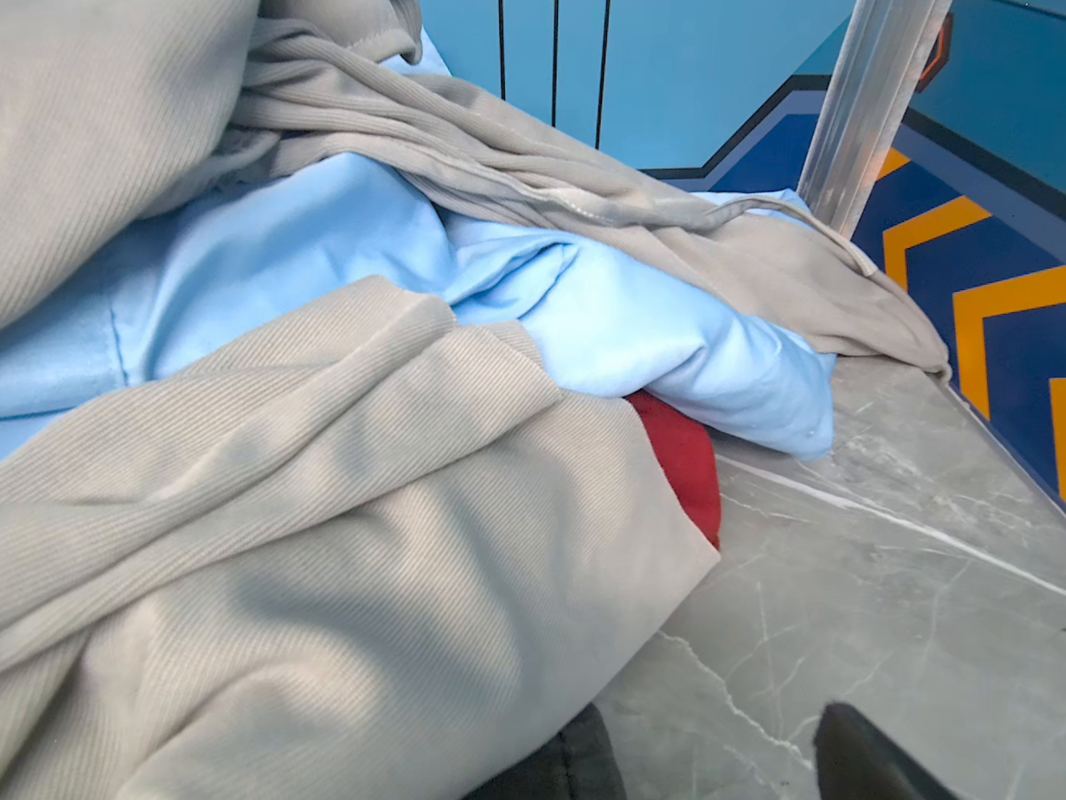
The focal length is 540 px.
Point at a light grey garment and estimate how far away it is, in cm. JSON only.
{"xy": [296, 540], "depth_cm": 10.3}
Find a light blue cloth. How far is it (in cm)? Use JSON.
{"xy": [629, 314], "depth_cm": 17.5}
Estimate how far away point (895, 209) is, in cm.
41.2
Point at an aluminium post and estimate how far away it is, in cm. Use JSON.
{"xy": [872, 81], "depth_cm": 40.0}
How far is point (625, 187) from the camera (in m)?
0.231
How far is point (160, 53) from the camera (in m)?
0.122
